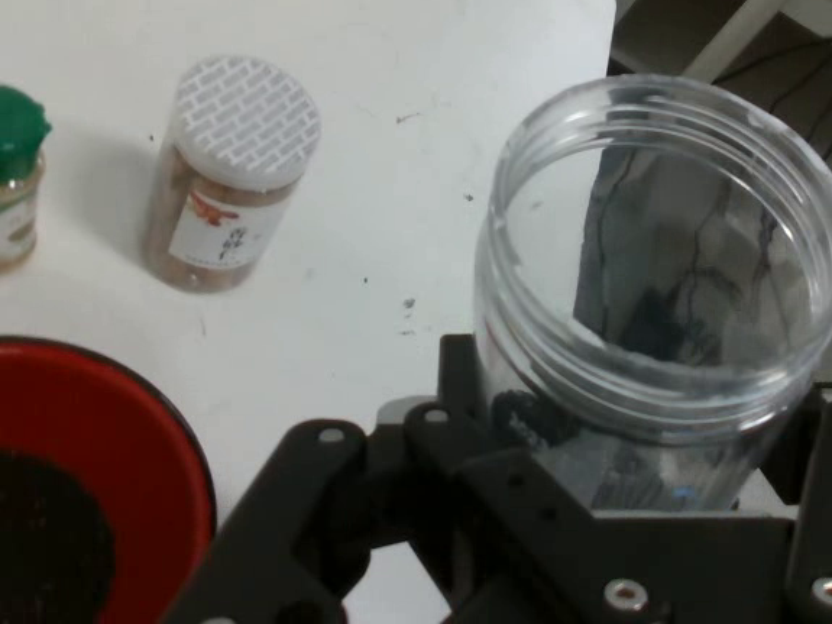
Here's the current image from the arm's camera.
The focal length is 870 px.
The way the red bowl at 75,410 must go, vertically in the frame, to land at the white patterned lid is up.
The answer for where the red bowl at 75,410 is vertically in the image relative to the green-capped bottle is down.
The white patterned lid, as compared with the green-capped bottle, is found further to the right in the image.
